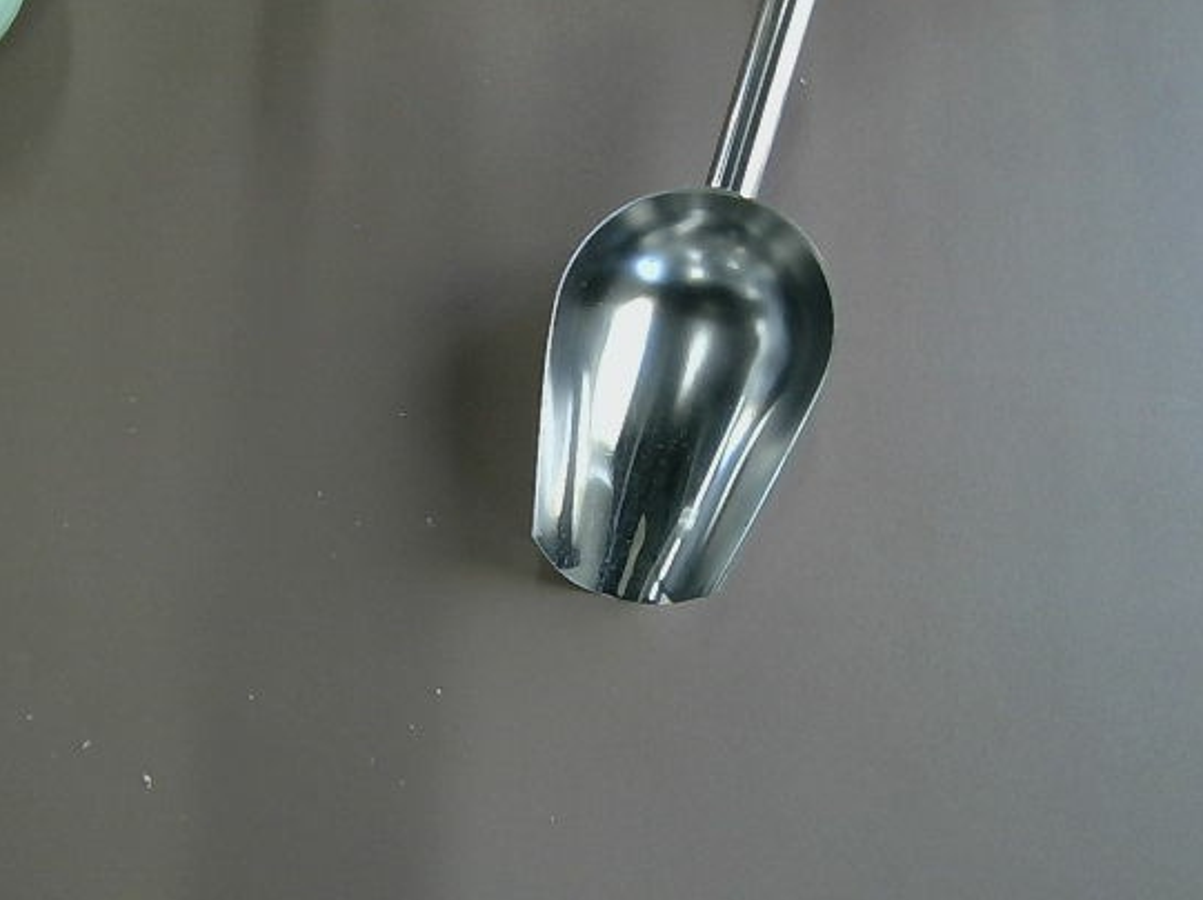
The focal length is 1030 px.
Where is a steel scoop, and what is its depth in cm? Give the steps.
Location: (688, 396)
Opposite edges: (637, 602), (752, 28)
Size in the image = √((752 − 637)² + (602 − 28)²) = 585 px
Actual size ≈ 20.5 cm
Depth = focal length × actual size / size in the image = 1030 × 20.5 / 585 = 36.1 cm
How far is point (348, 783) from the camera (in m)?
0.38
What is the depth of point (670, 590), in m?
0.37
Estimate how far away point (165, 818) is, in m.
0.38
